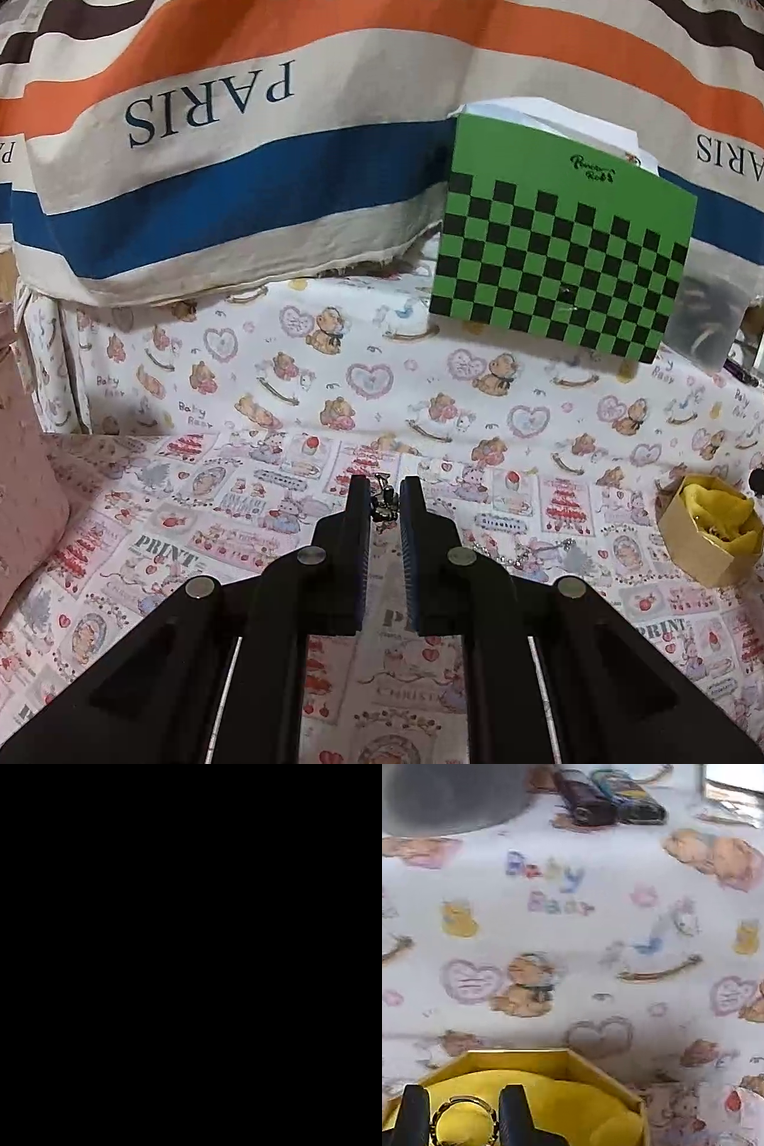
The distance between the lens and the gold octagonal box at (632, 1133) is 17.0cm.
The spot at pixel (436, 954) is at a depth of 19.1cm.
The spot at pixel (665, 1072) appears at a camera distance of 24.4cm.
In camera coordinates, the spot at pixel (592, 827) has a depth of 19.0cm.
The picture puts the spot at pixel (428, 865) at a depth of 16.8cm.
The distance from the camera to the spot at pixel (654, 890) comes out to 18.1cm.
